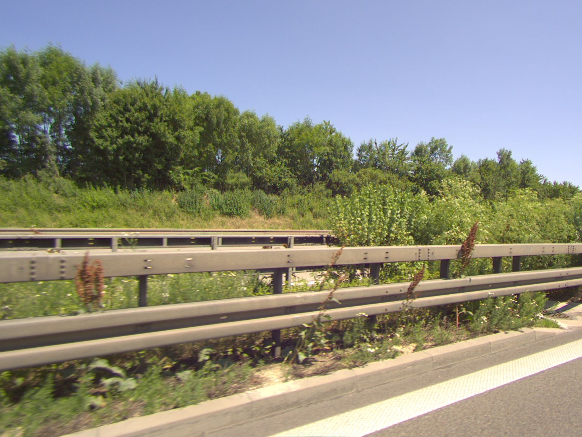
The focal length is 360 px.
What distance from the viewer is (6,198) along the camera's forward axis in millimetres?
22234

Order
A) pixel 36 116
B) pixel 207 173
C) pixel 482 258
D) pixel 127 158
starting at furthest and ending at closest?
pixel 207 173 > pixel 127 158 > pixel 36 116 > pixel 482 258

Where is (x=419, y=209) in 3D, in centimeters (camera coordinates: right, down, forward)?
(247, -16, 671)

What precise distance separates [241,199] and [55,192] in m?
12.1

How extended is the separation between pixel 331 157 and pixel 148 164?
55.0 ft

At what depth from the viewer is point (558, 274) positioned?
603 cm

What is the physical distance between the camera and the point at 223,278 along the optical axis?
3931 mm

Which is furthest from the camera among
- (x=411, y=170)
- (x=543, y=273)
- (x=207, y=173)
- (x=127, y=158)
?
(x=411, y=170)

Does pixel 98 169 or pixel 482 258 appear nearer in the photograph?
pixel 482 258

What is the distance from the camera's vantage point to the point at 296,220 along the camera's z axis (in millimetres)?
30080

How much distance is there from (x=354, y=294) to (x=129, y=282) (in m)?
2.36

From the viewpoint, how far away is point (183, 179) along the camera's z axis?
29116 mm

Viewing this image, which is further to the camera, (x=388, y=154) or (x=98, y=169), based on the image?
(x=388, y=154)

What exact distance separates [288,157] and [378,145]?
42.3 feet

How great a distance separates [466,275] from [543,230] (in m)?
3.74

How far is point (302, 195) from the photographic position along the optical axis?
3211 cm

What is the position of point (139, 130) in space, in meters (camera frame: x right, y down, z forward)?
(-10.94, -6.16, 26.91)

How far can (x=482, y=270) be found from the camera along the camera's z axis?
5541 mm

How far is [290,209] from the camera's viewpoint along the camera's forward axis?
102 ft

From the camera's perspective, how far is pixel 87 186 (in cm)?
2556

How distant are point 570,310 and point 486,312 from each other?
8.07ft

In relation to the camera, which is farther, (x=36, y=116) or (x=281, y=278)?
(x=36, y=116)

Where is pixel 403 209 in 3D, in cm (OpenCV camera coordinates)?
(213, -17, 665)
